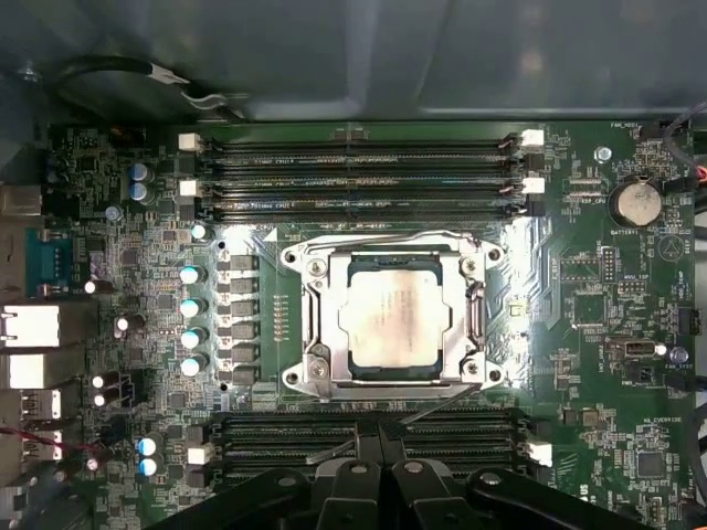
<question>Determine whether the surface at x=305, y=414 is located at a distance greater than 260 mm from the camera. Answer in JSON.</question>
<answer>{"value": false}</answer>
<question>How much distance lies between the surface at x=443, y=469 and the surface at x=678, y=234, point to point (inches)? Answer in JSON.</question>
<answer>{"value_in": 6.7}</answer>
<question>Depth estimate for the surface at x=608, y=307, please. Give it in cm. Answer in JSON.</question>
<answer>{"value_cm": 20.4}</answer>
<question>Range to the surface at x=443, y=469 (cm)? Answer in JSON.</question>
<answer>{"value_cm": 11.8}</answer>
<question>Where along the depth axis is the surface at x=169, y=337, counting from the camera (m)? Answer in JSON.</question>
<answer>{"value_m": 0.203}</answer>
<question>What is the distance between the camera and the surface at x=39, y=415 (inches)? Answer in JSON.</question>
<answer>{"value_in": 7.3}</answer>
